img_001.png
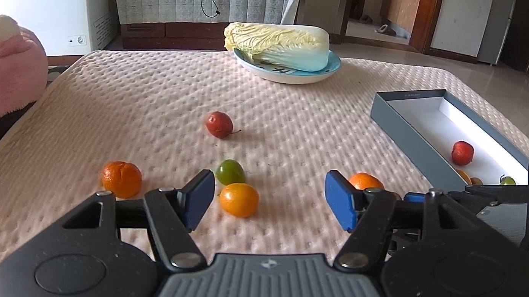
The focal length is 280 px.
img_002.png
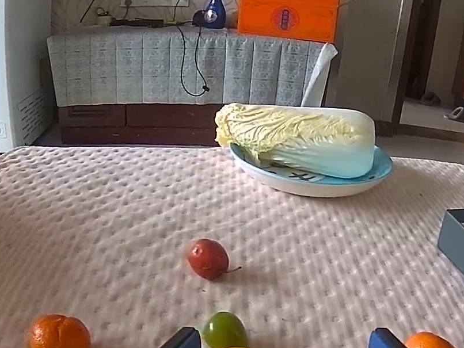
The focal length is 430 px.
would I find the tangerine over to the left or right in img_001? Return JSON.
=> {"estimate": "left"}
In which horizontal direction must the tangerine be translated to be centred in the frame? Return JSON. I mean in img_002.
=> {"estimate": "right"}
